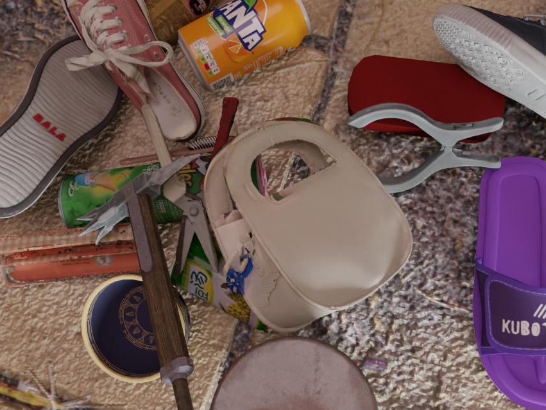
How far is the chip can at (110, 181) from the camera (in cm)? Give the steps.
Edges: (58, 212), (267, 177)
Actual size across the view ≈ 23.5 cm
Size in the image = sqrt((267 - 58)^2 + (212 - 177)^2) = 212 px
Focal length ≈ 590 px
Distance = focal length * actual size / size in the image = 590 * 23.5 / 212 = 65.4 cm
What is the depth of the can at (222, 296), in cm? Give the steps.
Edges: (193, 235), (266, 331)
Actual size across the view ≈ 12.9 cm
Size in the image = sqrt((266 - 193)^2 + (331 - 235)^2) = 121 px
Distance = focal length * actual size / size in the image = 590 * 12.9 / 121 = 62.9 cm
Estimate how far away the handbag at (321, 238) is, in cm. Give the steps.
Edges: (235, 136), (365, 299)
Actual size across the view ≈ 20.9 cm
Size in the image = sqrt((365 - 235)^2 + (299 - 136)^2) = 208 px
Distance = focal length * actual size / size in the image = 590 * 20.9 / 208 = 59.3 cm
